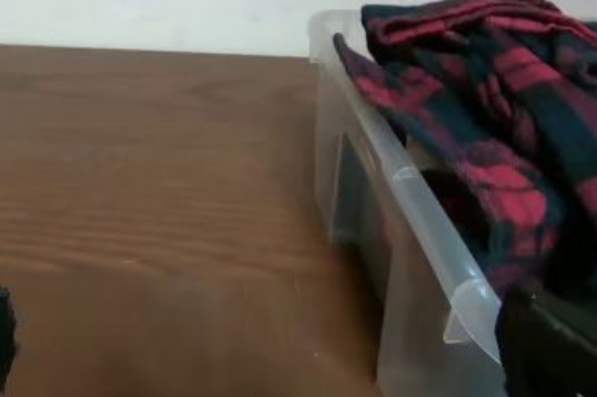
How far away does the plaid garment at [582, 123] sit from the point where this was shot? (in inches)
=> Roughly 7.9 inches from the viewpoint.
If the gripper were to line up with the plaid garment at [582, 123], would it shift left or right?
=> Right, that's it.
